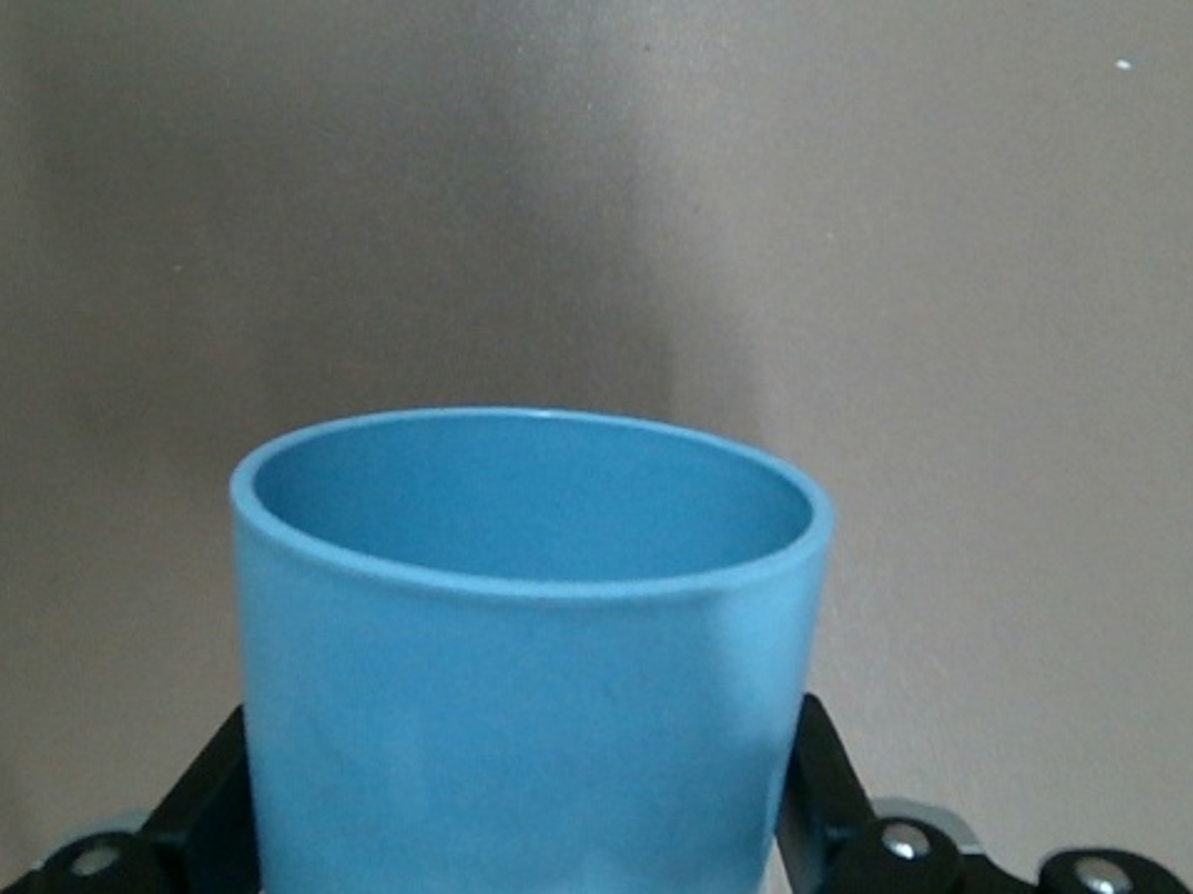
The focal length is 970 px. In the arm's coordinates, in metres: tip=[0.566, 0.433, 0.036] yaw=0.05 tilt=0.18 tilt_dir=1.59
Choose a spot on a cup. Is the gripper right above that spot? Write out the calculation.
Cup: at (531, 653)
Spot straight below the gripper: (530, 733)
Offset right in the picture ≈ 0.004 m
Offset up in the picture ≈ 0.027 m
Picture right, in the arm's axes = (cos(yaw), sin(yaw)) = (cos(0.05), sin(0.05)) = (0.999, 0.050)
Picture up, in the arm's axes = (-sin(yaw), cos(yaw)) = (-0.050, 0.999)
Move = offset right × picture right + offset up × picture up = 0.004 × (0.999, 0.050) + 0.027 × (-0.050, 0.999) = (0.003, 0.027) m
Target = tip + move = (0.566, 0.433) + (0.003, 0.027) = (0.569, 0.460) m
Length of the move = √(0.003² + 0.027²) = 0.027 m
Lined up (within 0.02 m)? 0.027 ≥ 0.02, so no
